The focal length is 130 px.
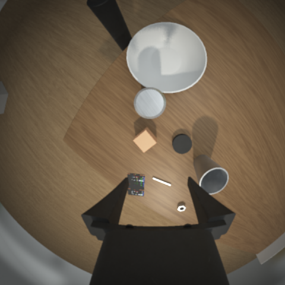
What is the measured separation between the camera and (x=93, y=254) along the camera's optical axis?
5.862ft

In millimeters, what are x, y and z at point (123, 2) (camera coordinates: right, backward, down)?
(-223, -692, -1207)

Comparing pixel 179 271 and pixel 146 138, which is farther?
pixel 146 138

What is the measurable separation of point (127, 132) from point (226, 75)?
0.321 meters

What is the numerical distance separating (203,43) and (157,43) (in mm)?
131

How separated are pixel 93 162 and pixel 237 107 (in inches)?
18.58

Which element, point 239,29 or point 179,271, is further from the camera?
point 239,29

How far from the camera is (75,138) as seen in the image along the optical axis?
0.390 meters

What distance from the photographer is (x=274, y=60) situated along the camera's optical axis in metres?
0.230

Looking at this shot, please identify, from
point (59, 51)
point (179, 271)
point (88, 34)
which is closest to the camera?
point (179, 271)

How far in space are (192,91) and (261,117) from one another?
25.8 centimetres

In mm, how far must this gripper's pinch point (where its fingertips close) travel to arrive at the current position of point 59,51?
1398

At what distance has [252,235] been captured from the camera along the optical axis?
1.548 ft

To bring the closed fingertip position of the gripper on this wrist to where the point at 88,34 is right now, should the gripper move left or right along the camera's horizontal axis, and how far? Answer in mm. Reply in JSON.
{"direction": "left", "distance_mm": 507}

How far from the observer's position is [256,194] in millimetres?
383

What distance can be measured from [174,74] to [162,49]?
0.077 metres

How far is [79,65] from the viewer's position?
2.968 feet

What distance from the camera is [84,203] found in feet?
4.327

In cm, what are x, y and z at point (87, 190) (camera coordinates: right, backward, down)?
(-57.9, -125.0, 49.4)

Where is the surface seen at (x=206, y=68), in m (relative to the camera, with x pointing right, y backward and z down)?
(0.167, -0.290, -0.200)

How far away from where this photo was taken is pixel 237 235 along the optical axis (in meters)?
0.471

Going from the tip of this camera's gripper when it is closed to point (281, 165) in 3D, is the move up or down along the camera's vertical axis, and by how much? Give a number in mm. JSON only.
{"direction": "down", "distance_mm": 57}

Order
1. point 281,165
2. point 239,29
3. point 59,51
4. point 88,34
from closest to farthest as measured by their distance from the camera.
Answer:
point 239,29 < point 281,165 < point 88,34 < point 59,51

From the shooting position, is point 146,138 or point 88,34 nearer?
point 146,138

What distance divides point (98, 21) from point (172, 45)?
1040 mm

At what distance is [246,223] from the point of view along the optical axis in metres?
0.438

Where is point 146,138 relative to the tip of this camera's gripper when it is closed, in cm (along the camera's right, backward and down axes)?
(-0.6, -18.2, -5.3)
